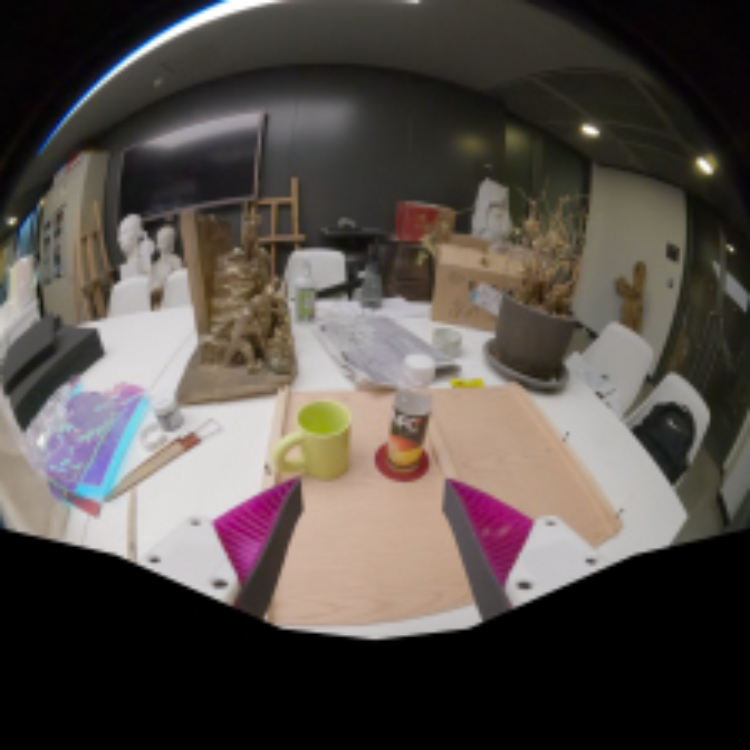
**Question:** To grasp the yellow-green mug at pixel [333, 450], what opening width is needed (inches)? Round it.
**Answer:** 4 inches

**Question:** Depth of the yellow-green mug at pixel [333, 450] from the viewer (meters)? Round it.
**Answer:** 0.39 meters

